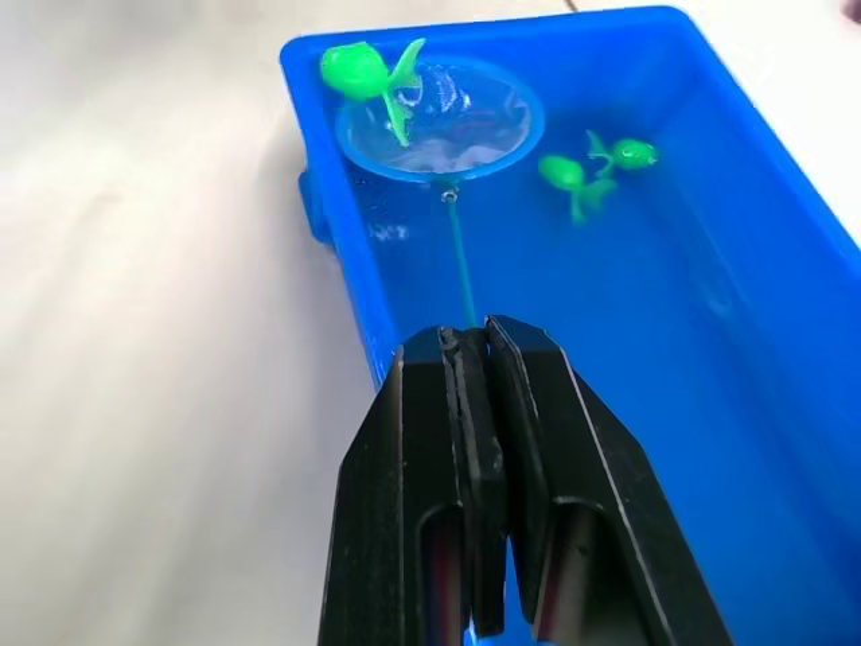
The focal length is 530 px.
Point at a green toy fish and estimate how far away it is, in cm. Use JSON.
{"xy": [557, 168], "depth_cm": 23.4}
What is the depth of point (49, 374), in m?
0.191
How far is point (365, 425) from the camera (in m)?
0.068
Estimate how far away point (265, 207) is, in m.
0.224
